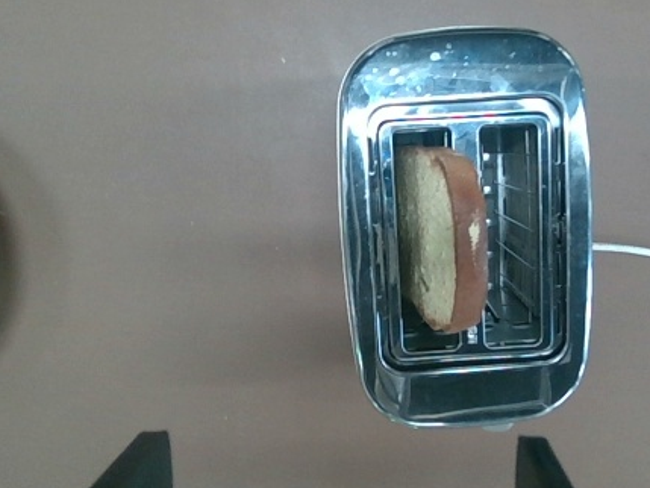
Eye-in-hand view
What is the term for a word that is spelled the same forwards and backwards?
Such a word is called a palindrome.

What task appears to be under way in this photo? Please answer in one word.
Toasting

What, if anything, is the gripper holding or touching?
Nothing visible

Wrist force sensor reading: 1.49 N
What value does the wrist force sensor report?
1.49 N

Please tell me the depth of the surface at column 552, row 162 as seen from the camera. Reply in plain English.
In camera coordinates, the surface at column 552, row 162 has a depth of 34.7 centimeters.

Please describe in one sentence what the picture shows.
The picture shows, from above, a shiny metallic two-slot toaster on a plain brownish surface, with a slice of bread resting in its left slot and two dark gripper fingertips at the bottom edge.

